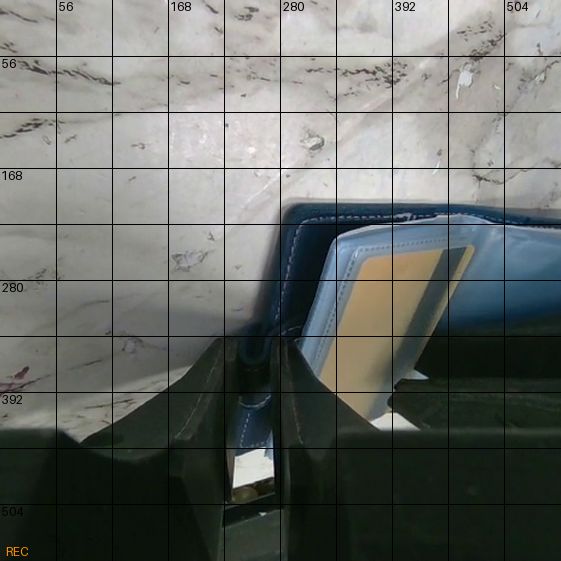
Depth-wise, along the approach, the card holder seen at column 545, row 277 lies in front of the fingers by 4 centimeters.
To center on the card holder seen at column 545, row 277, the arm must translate right.
